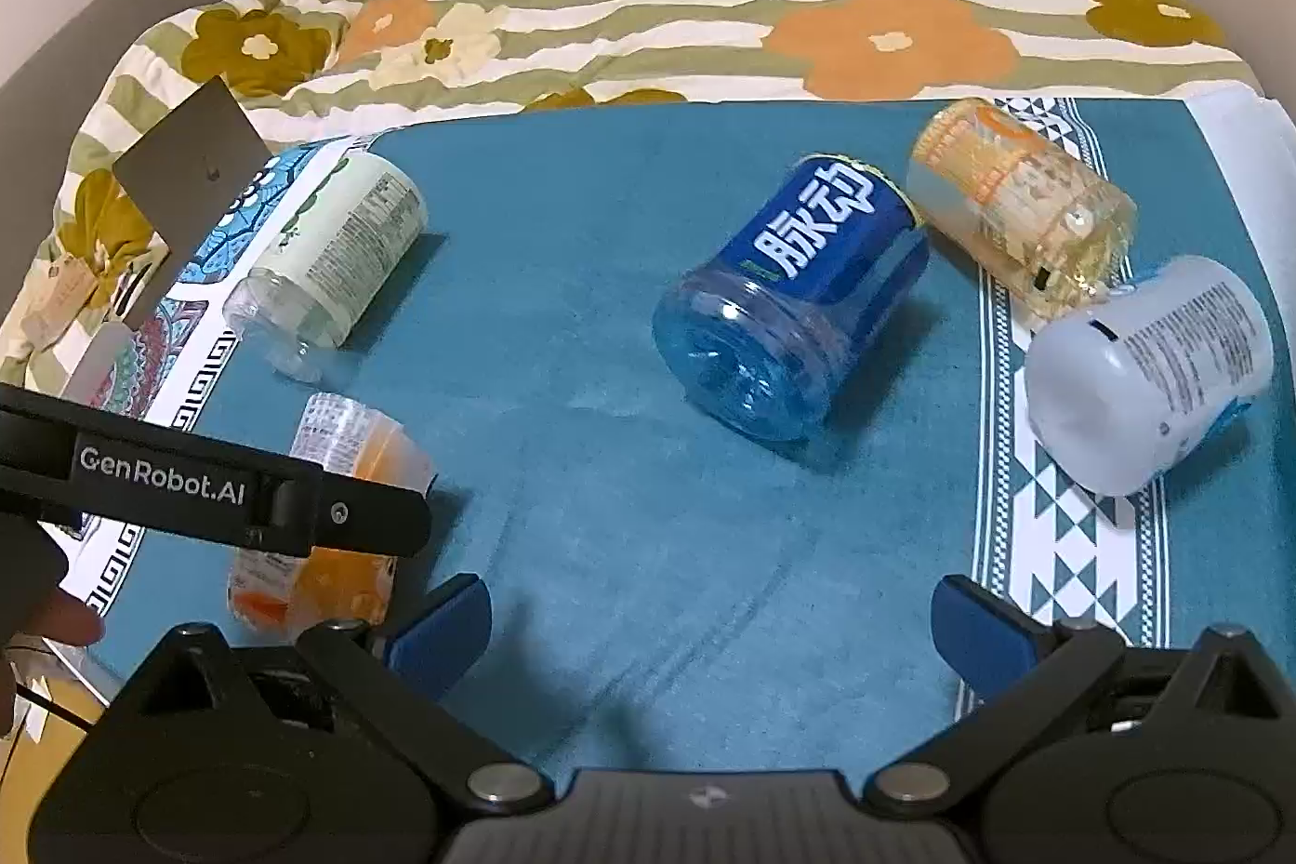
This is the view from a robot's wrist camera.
the flowered quilt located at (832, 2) depth from viewpoint: 75.5 centimetres
the blue-labelled bottle major axis length: 10.4 centimetres
lens-to-blue-labelled bottle distance: 20.2 centimetres
Euclidean the flowered quilt located at (832, 2)–the blue-labelled bottle located at (765, 329): 76.4 centimetres
width of the blue-labelled bottle in scene: 5.6 centimetres
